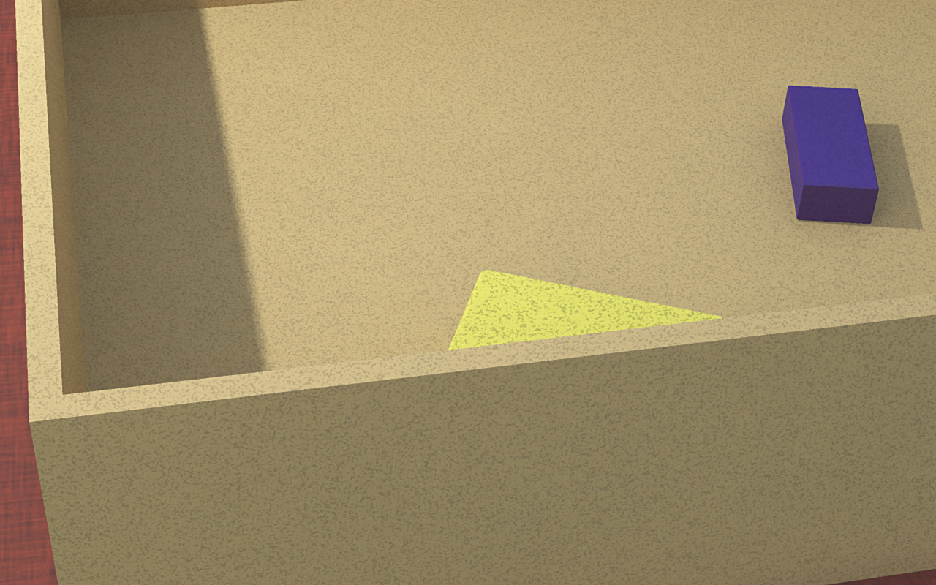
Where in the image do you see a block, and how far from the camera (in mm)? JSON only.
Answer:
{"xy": [829, 155], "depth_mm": 749}

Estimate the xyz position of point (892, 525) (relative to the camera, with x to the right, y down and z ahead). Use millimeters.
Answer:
(140, 77, 587)

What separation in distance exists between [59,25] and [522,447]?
1.286ft

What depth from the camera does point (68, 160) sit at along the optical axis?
0.735 m

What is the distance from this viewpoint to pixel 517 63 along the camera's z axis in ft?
2.720

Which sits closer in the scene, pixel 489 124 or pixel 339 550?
pixel 339 550

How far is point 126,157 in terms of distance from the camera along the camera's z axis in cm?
76.4

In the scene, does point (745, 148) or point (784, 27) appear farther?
point (784, 27)

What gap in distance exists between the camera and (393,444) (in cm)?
51.3

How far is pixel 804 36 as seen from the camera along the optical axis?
0.856 meters

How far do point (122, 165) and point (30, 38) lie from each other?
144 millimetres

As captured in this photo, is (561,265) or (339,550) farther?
(561,265)

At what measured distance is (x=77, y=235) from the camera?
2.371 ft

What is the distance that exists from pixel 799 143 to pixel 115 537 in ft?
1.205

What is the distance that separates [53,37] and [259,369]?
0.170 meters

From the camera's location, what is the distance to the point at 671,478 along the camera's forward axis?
548mm

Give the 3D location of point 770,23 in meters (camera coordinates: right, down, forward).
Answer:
(0.147, -0.131, 0.864)

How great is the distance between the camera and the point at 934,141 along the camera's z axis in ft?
2.604
